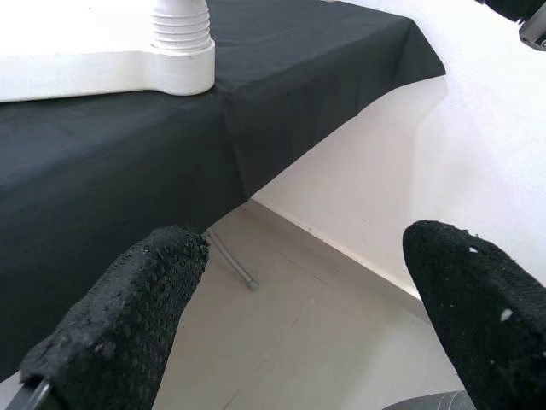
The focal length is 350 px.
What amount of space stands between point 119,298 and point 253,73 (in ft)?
1.168

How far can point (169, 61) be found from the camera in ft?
1.009

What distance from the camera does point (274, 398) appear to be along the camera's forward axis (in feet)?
2.778

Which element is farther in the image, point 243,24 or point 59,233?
point 243,24

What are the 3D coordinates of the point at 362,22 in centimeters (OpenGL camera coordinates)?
(14.1, 29.7, -56.4)

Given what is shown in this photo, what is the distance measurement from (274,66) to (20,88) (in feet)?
0.826

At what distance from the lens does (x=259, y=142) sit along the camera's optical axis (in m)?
0.379

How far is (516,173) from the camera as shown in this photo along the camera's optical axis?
0.671 meters

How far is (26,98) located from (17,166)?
91 millimetres

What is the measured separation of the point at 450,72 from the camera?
64.8 centimetres

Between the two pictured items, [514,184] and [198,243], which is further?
[514,184]

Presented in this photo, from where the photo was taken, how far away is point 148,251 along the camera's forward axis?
0.077 metres

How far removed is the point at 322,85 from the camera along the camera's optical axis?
17.40 inches

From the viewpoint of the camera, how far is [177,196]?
12.57 inches

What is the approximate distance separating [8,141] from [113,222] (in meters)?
0.105

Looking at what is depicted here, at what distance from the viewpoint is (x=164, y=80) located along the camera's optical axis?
323 mm

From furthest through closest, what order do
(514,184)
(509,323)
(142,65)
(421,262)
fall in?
(514,184), (142,65), (421,262), (509,323)

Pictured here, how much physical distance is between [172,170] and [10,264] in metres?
0.136

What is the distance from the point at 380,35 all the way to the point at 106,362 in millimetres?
603

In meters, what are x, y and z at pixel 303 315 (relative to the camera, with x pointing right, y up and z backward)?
(0.080, -0.335, -1.025)

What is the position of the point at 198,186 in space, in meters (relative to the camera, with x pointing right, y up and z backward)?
(-0.075, 0.016, -0.334)

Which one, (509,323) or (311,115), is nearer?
(509,323)

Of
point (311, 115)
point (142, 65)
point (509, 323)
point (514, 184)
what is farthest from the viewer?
point (514, 184)
